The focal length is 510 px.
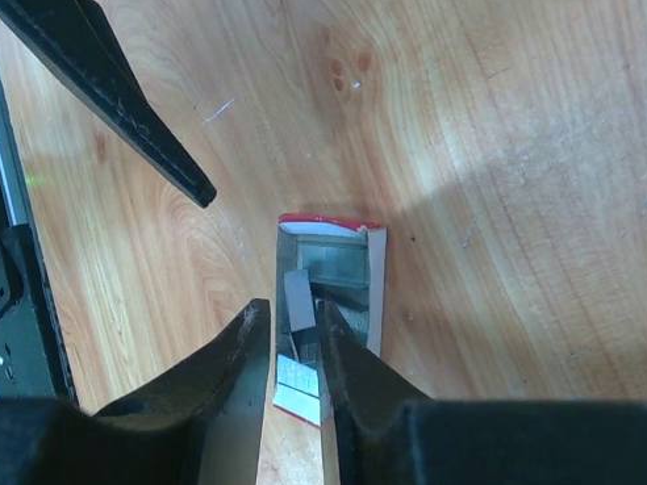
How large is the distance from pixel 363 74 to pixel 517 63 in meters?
0.047

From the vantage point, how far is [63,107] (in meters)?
0.302

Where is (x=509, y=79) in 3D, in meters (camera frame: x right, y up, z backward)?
(0.046, 0.040, -0.126)

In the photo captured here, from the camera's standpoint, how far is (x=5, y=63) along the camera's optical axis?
362 mm

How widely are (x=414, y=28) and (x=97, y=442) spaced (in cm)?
13.4

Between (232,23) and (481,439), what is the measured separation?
194mm

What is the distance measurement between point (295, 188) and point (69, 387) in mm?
264

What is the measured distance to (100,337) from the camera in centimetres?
29.3

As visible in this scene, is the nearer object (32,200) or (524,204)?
(524,204)

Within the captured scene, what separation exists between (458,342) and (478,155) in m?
0.051

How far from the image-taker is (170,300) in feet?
0.784

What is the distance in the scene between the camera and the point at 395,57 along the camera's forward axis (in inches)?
5.81

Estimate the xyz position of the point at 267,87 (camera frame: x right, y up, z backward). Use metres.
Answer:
(-0.020, 0.056, -0.184)

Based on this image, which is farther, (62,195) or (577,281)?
(62,195)

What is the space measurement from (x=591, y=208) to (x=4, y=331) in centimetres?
43.1

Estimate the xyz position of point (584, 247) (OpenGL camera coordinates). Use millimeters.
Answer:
(60, -1, -118)

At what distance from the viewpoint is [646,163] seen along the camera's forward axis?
10.8 cm

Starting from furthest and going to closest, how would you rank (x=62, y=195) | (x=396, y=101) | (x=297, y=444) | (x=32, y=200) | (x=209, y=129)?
(x=32, y=200), (x=62, y=195), (x=209, y=129), (x=297, y=444), (x=396, y=101)

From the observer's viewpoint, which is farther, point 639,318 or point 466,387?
point 466,387

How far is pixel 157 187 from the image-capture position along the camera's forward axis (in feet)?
0.782

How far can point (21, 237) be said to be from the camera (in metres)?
0.375

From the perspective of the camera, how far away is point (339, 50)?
0.161 meters

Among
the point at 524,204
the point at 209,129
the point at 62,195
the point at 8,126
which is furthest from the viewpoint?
the point at 8,126
